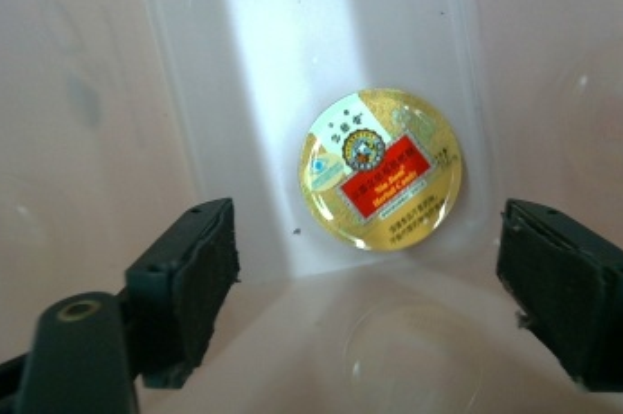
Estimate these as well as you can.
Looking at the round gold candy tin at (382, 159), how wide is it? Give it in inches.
2.7 in
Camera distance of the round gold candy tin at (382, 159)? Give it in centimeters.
16.6 cm
